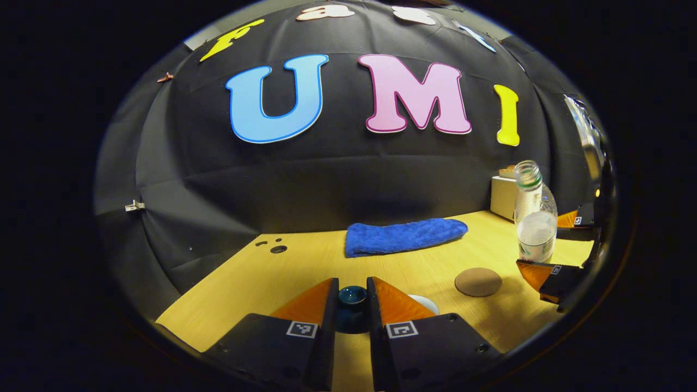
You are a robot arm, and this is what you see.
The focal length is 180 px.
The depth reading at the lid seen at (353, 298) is 11.4 centimetres.
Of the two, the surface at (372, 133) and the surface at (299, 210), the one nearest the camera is the surface at (372, 133).
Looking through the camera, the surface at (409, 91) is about 38.7 centimetres away.
